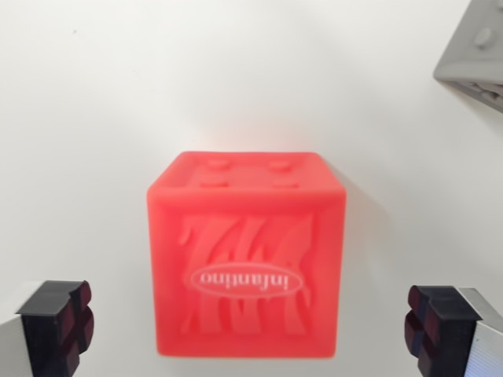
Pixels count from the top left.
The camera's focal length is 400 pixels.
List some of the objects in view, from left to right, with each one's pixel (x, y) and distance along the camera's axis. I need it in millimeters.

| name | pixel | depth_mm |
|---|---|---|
| red toy block | [246, 247] | 112 |
| gray toy block | [471, 63] | 128 |

